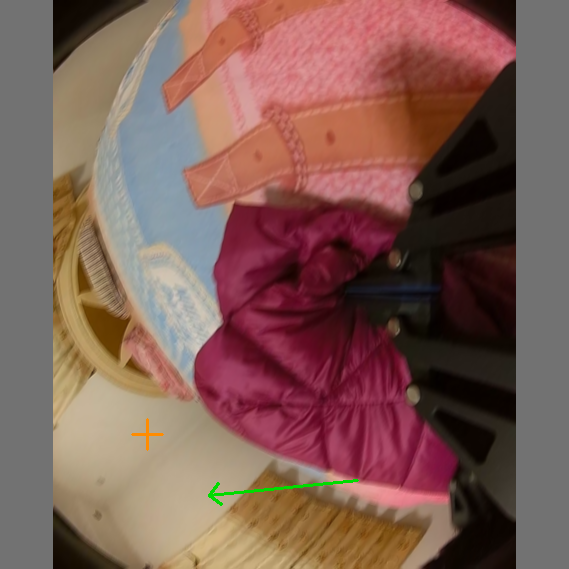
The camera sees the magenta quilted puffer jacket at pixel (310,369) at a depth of 11 cm.
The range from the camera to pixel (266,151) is 12 cm.
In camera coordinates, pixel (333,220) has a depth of 10 cm.
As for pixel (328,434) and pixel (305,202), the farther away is pixel (305,202).
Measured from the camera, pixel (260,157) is 13 cm away.
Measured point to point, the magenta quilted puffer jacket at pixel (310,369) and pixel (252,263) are 6 cm apart.
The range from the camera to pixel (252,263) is 11 cm.
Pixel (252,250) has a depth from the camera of 11 cm.
